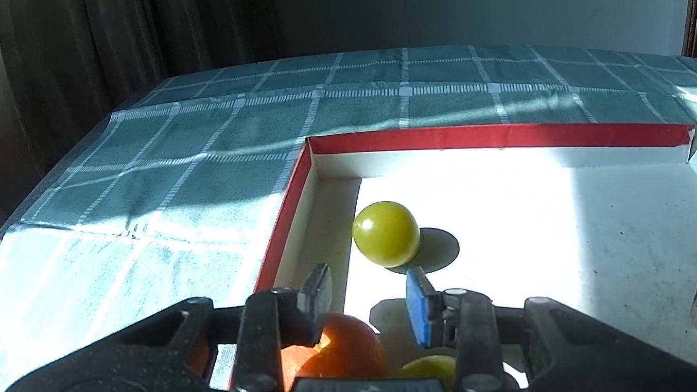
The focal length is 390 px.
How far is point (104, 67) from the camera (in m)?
0.627
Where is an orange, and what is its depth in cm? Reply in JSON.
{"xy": [349, 350], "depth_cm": 12.5}
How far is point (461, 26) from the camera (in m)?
1.001
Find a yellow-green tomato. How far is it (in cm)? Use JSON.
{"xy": [386, 232], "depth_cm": 18.8}
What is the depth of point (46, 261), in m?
0.223
